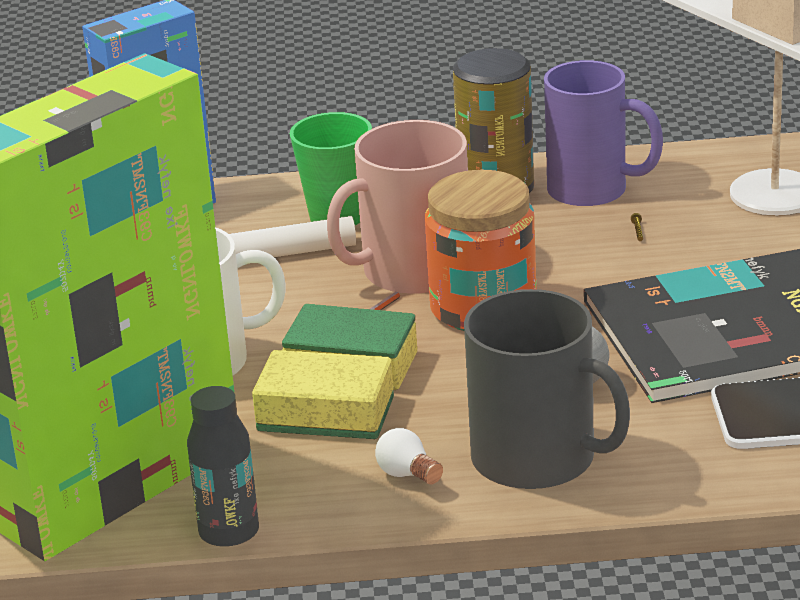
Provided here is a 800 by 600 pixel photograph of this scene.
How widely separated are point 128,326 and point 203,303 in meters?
0.067

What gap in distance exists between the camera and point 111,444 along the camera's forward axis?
4.976 ft

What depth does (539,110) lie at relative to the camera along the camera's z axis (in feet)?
11.360

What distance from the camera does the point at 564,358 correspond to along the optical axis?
4.921 feet

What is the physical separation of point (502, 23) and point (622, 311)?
2094mm

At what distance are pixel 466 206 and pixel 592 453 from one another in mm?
233

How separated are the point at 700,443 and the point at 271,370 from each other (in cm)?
31.9

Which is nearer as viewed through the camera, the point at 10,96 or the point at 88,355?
the point at 88,355

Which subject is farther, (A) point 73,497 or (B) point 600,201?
(B) point 600,201

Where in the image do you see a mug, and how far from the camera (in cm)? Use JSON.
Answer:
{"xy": [591, 133], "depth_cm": 186.3}

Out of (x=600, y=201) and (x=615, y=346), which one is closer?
(x=615, y=346)

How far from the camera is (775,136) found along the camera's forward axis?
186.2cm

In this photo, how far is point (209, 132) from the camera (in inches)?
136.37

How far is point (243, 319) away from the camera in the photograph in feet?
5.622

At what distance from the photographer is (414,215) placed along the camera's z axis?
1.752 meters

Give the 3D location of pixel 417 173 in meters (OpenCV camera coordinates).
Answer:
(0.014, -0.099, 1.733)

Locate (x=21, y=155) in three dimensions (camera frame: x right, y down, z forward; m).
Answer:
(-0.236, -0.090, 1.376)

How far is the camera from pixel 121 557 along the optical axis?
1.507 meters
